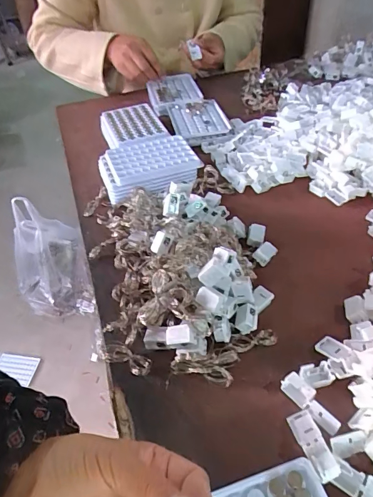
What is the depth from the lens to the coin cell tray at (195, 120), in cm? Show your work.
Edge pixels: (171, 124), (225, 115)
Real span parallel to the image plane ~ 9.8 cm
Span in pixels = sqrt((225 - 171)**2 + (124 - 115)**2) = 55 px
Focal length ~ 390 px
Depth = focal length * real span / span in pixels = 390 * 9.8 / 55 = 69.5 cm
